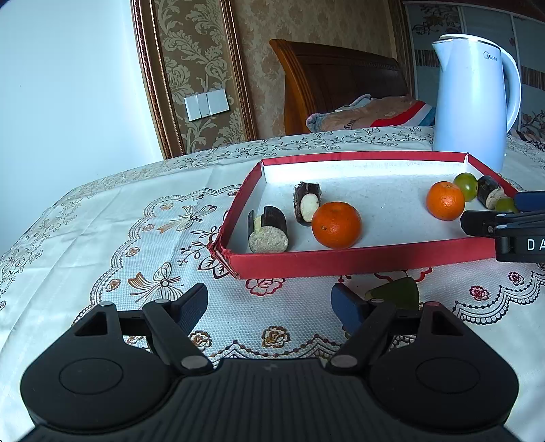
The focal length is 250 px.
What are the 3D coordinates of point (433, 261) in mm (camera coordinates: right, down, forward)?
(129, 28, 170)

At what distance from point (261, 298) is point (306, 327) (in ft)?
0.14

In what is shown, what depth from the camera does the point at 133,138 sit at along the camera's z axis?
72.7 cm

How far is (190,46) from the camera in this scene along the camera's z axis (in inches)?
27.77

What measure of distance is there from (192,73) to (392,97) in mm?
1401

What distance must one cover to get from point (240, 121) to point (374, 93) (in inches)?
46.19

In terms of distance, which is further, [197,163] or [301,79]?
[301,79]

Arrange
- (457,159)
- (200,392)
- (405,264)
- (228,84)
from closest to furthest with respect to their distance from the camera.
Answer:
(200,392) → (405,264) → (457,159) → (228,84)

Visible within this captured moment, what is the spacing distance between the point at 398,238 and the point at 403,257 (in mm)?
49

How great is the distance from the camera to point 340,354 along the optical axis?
2.47 inches

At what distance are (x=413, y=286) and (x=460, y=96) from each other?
14.01 inches

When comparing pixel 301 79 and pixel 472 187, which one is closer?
pixel 472 187

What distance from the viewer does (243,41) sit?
0.89m

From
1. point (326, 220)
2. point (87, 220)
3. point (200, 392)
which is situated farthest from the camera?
point (87, 220)

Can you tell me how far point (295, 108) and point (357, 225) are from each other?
41.26 inches

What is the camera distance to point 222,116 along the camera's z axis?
2.953ft

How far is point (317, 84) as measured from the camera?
1116 millimetres

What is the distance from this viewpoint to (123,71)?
60.9cm

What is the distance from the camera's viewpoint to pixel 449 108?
0.31m

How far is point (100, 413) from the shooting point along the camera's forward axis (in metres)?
0.03

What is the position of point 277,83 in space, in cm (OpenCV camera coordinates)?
(3.7, -68.7, 109.3)

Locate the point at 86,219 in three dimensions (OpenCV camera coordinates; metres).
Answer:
(-0.323, -0.011, 0.365)

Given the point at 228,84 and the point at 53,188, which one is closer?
the point at 53,188
